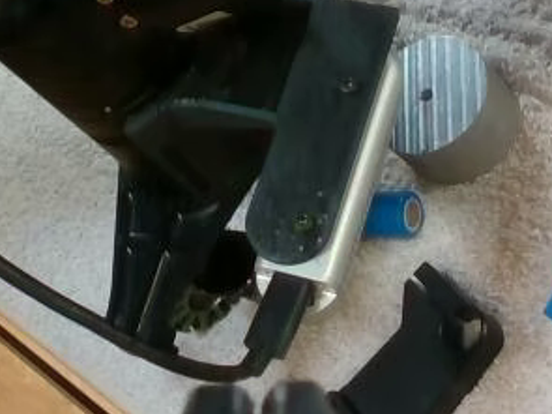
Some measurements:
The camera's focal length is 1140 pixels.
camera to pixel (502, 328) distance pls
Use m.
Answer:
0.415
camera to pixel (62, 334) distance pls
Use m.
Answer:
0.540
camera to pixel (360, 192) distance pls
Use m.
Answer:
0.326
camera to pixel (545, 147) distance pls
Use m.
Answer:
0.430
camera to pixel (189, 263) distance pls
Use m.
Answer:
0.375
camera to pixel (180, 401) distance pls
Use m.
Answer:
0.485
